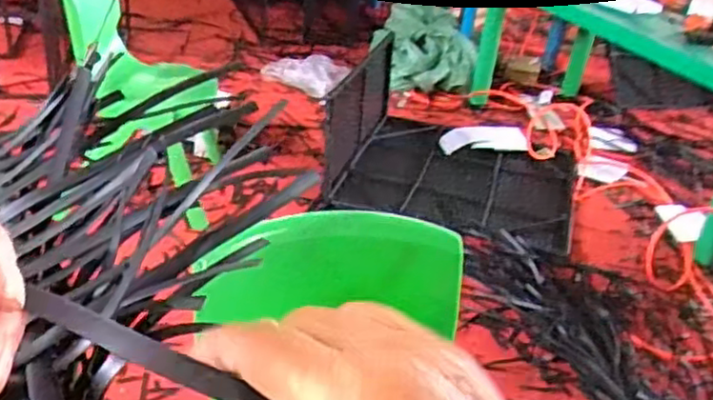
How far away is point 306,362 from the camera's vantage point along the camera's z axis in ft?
0.696

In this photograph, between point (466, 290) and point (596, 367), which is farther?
point (466, 290)

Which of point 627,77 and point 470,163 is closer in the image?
point 470,163

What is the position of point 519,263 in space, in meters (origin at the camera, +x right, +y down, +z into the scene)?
(0.356, 0.139, 1.542)

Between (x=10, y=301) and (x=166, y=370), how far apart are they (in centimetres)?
5.2

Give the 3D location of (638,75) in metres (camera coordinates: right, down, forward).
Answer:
(1.021, -0.451, 2.551)

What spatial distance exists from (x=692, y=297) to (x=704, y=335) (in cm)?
10.7

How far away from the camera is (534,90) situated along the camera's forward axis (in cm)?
249.6

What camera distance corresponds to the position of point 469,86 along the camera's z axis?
2278 millimetres

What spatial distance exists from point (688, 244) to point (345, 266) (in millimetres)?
1095

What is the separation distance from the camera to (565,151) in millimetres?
2031

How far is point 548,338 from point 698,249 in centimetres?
46.8

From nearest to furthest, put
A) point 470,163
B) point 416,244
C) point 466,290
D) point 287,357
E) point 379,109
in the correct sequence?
point 287,357, point 416,244, point 466,290, point 470,163, point 379,109

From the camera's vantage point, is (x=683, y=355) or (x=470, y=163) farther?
(x=470, y=163)

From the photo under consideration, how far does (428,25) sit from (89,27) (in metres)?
1.314

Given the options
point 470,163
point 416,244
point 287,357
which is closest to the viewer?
point 287,357

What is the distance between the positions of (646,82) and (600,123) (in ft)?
1.374

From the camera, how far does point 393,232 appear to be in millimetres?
760

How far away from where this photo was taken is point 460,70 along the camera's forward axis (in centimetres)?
229.4

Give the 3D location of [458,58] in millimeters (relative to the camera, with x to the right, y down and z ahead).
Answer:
(339, -468, 2324)

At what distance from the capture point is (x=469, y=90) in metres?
2.274

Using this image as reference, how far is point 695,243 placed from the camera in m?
1.566

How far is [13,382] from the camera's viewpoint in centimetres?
27.7
